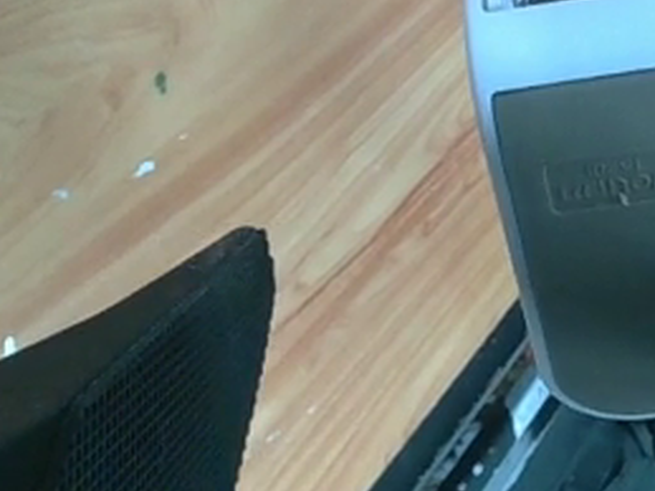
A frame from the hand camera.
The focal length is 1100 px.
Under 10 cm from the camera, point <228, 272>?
nope

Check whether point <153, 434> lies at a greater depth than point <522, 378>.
nope

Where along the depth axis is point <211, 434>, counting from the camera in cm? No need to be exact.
13 cm

